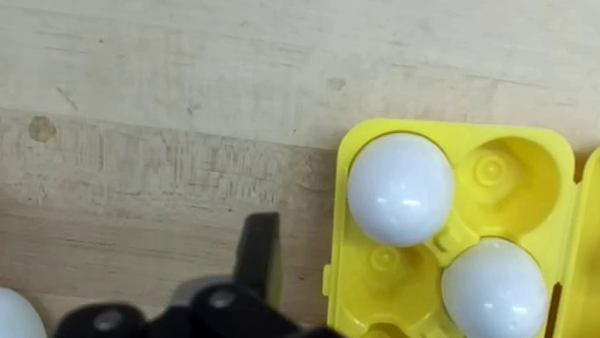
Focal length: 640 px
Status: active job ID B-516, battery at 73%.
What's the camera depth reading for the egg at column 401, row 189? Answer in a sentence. The image puts the egg at column 401, row 189 at a depth of 25 centimetres.
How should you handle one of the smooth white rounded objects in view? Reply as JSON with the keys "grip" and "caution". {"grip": "close slowly and gently around its sides", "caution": "it is smooth and rounded, so it may slip or roll, and it could crack if squeezed hard"}
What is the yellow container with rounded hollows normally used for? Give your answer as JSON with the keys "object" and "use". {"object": "egg carton", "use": "holding and protecting eggs in separate hollows"}
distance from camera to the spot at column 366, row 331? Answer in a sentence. From the viewpoint of this photo, the spot at column 366, row 331 is 30 centimetres away.
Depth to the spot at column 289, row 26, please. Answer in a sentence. The distance between the lens and the spot at column 289, row 26 is 29 centimetres.
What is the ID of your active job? My active job ID is B-516.
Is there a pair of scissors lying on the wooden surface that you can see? No, no scissors are visible.
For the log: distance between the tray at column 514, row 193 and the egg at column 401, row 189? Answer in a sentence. distance from the tray at column 514, row 193 to the egg at column 401, row 189 is roughly 8 centimetres
